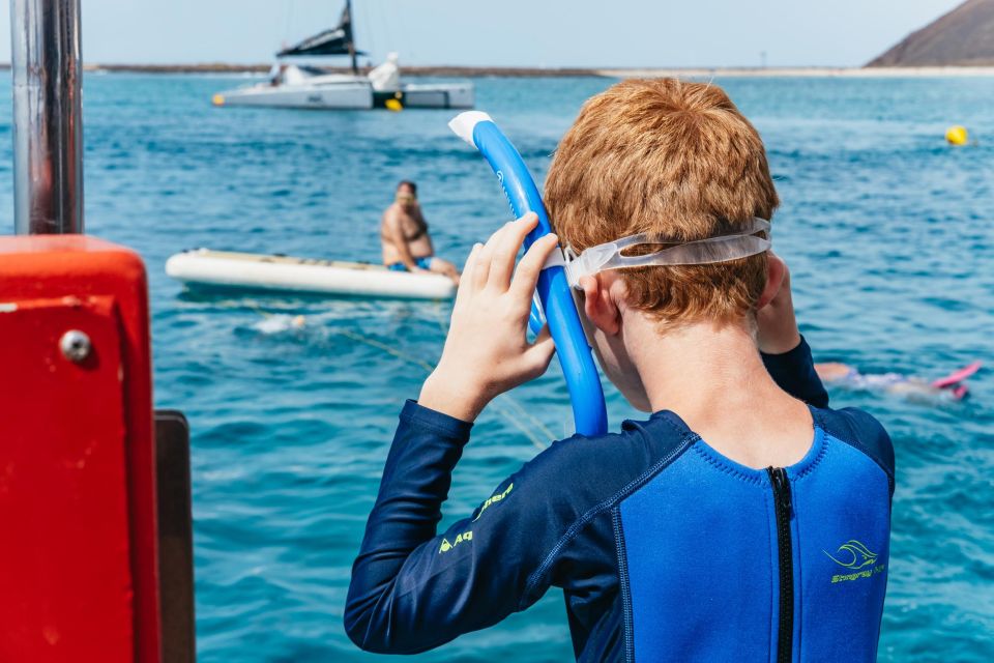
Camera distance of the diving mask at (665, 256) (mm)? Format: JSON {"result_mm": 1373}
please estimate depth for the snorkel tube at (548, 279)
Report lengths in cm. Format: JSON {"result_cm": 140.9}
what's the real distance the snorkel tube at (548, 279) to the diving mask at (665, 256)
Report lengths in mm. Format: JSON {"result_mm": 100}
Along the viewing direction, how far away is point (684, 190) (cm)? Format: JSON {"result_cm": 136.4}
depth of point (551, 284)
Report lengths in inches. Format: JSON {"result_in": 55.4}
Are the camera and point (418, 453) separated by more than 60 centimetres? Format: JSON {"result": true}
